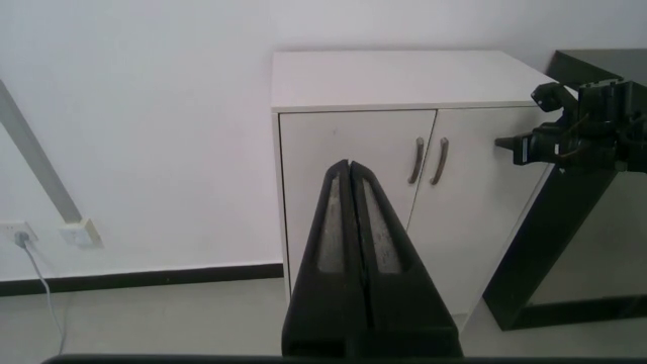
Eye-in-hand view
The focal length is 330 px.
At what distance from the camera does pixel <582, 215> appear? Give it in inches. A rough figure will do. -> Along the camera's viewing axis, pixel <582, 215> is 27in out.
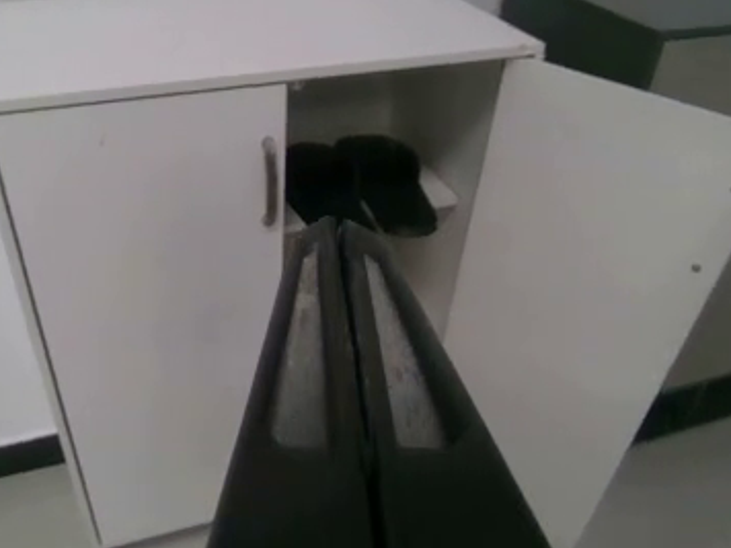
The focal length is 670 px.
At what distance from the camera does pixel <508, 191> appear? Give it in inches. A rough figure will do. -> Along the camera's viewing axis, pixel <508, 191> is 28in out.
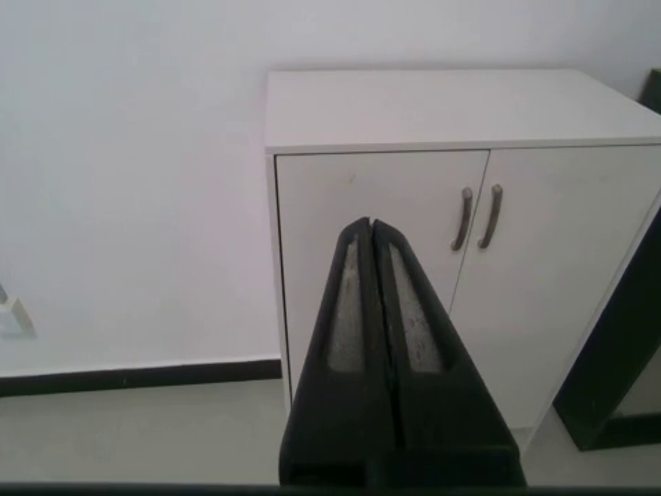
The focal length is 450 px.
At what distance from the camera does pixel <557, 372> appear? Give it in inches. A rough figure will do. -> Along the camera's viewing axis, pixel <557, 372> is 30in out.
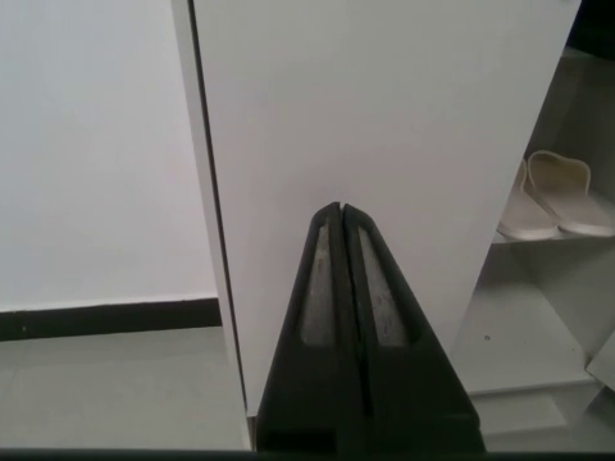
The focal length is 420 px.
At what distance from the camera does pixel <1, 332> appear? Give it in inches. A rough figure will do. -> Along the camera's viewing axis, pixel <1, 332> is 28in out.
